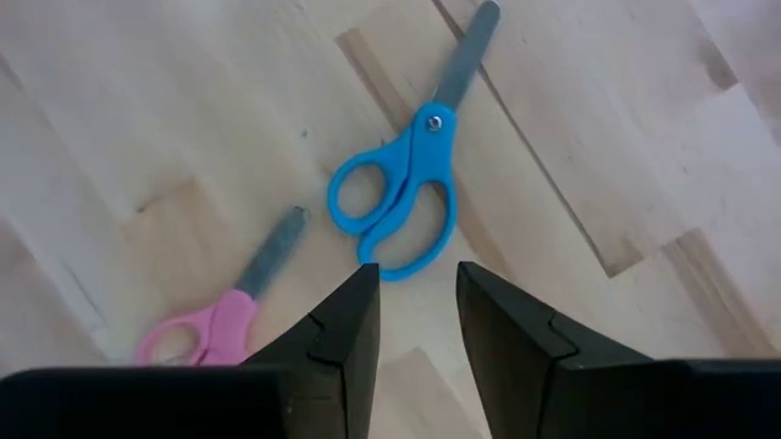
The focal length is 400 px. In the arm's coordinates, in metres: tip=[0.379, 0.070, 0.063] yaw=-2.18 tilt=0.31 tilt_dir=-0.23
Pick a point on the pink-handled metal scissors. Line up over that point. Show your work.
Pink-handled metal scissors: at (221, 322)
Where the gripper would land: (430, 249)
Error right in the image ≈ -0.093 m
Error up in the image ≈ -0.034 m
Image right, in the arm's axes = (cos(yaw), sin(yaw)) = (cos(-2.18), sin(-2.18)) = (-0.572, -0.820)
Image up, in the arm's axes = (-sin(yaw), cos(yaw)) = (0.820, -0.572)
Move = error right · image right + error up · image up = -0.093 · (-0.572, -0.820) + (-0.034) · (0.820, -0.572) = (0.025, 0.096) m
Target = tip + move = (0.379, 0.070) + (0.025, 0.096) = (0.404, 0.166) m
Distance to move = √(0.025² + 0.096²) = 0.099 m
Already lined up (within 0.02 m)? 0.099 ≥ 0.02, so no
